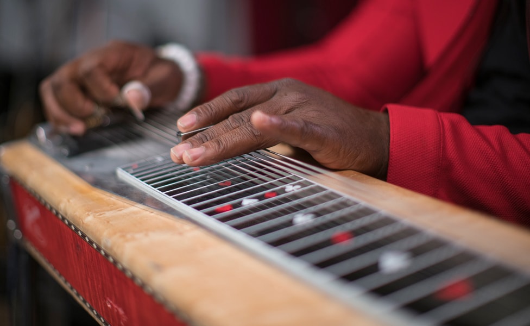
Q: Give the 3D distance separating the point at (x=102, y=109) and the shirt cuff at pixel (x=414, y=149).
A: 16.7 inches
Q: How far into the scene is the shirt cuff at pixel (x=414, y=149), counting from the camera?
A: 23.8 inches
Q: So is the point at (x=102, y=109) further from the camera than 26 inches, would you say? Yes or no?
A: yes
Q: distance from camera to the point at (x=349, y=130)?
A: 23.6 inches
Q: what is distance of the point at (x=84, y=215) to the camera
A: 22.4 inches
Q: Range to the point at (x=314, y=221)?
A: 20.4 inches
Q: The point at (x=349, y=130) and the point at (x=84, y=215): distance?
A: 9.1 inches
